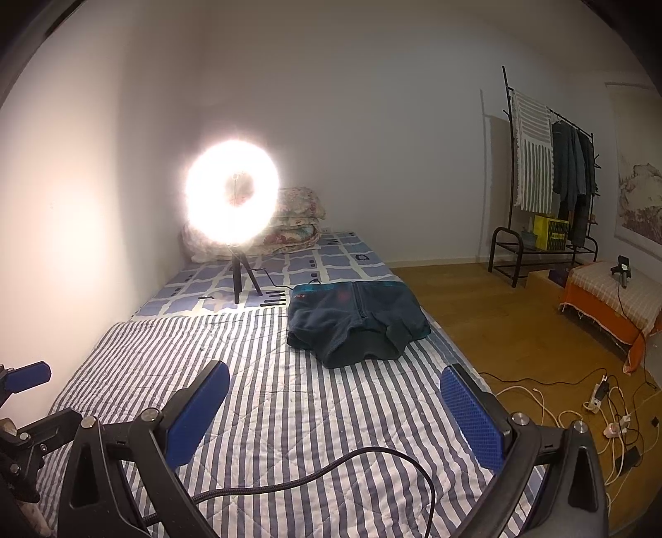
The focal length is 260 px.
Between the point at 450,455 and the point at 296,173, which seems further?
the point at 296,173

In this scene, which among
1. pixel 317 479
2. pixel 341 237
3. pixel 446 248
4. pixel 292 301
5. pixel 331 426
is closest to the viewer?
pixel 317 479

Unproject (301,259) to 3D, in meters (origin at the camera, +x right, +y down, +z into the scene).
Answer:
(-0.130, -0.123, 1.180)

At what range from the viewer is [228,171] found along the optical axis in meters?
0.679

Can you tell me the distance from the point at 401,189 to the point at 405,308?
1431 millimetres

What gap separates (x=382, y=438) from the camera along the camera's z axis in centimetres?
32.9

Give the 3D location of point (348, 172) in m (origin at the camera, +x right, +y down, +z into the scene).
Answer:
(0.129, -0.784, 1.639)

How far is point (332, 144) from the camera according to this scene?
1.546 metres

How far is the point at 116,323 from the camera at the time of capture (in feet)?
2.079

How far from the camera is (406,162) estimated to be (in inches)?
64.77

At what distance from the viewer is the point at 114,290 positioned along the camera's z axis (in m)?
0.644

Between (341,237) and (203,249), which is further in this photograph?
(341,237)

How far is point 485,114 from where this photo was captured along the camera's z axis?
1489 mm

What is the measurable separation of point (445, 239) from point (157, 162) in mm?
2043

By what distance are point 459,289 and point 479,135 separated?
4.347 ft

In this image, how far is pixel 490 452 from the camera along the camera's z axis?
0.184 feet

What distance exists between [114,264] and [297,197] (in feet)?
2.859
